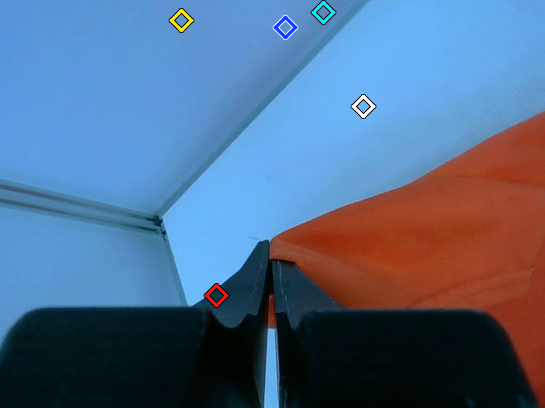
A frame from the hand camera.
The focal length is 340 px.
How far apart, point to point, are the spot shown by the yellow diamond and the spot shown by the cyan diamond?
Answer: 0.197 m.
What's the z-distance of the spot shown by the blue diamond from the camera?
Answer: 0.461 m.
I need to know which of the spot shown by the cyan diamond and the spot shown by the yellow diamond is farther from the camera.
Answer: The spot shown by the cyan diamond.
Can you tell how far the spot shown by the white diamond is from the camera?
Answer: 0.433 m.
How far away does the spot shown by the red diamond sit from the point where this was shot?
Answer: 0.087 m.
